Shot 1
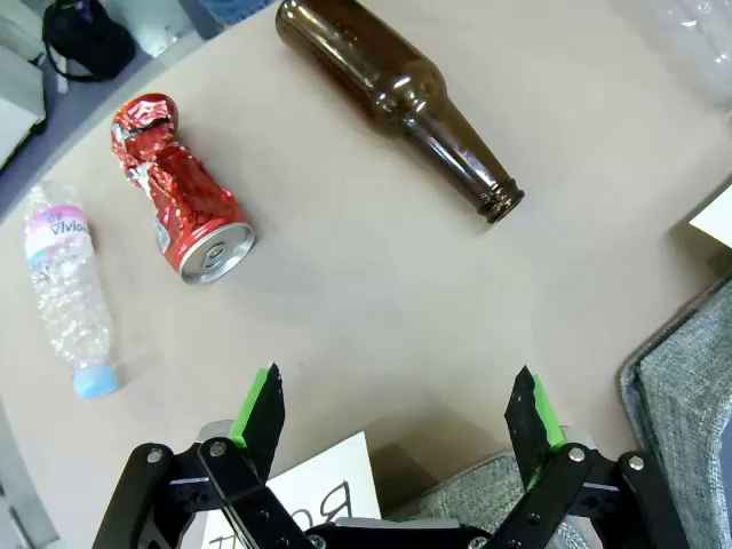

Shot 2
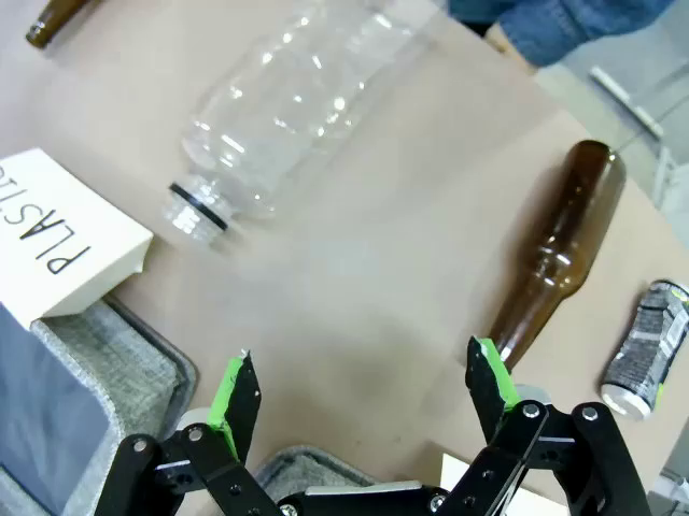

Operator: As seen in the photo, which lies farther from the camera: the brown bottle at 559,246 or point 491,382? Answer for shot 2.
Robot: The brown bottle at 559,246, by depth.
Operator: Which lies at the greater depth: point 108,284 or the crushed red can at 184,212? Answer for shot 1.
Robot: point 108,284
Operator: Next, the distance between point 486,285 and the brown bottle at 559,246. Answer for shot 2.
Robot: I get 5.9cm.
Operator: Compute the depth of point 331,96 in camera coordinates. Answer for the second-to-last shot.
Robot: That's 26.3cm.
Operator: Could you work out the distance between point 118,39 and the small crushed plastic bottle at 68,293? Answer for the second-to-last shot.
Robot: About 145.8cm.
